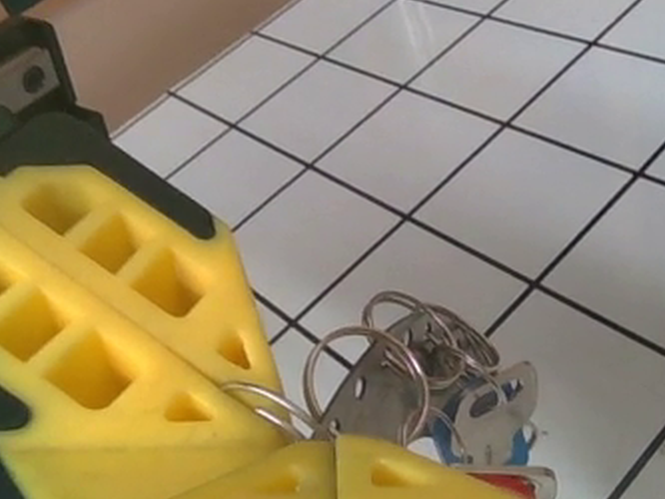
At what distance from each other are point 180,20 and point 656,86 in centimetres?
44.0

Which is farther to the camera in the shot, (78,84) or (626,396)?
(78,84)

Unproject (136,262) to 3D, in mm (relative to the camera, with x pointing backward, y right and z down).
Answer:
(-125, -31, 2)

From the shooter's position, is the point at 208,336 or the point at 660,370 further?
the point at 660,370

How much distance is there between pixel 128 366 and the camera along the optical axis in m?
0.117

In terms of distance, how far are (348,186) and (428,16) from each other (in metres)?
0.203

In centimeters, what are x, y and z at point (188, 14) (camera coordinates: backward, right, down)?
(-74.5, -13.9, -22.7)

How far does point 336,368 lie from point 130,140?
328 mm

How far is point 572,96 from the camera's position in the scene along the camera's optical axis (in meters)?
0.532

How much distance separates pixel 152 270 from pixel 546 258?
0.354 meters

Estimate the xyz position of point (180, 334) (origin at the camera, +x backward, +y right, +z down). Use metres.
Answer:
(-0.119, -0.023, 0.013)

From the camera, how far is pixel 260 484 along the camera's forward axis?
3.19 inches

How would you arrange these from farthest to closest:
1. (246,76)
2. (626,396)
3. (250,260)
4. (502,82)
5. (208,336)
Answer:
(246,76) > (502,82) > (250,260) > (626,396) > (208,336)

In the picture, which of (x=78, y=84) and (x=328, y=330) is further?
(x=78, y=84)

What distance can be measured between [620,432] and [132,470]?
30.6 centimetres

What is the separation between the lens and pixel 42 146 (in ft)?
0.441

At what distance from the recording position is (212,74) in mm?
701

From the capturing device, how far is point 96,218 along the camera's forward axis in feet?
0.421

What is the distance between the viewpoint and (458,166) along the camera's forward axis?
0.520 metres

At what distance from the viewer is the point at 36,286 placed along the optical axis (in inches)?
4.67

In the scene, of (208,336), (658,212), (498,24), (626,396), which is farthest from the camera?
(498,24)

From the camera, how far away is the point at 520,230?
0.466 meters
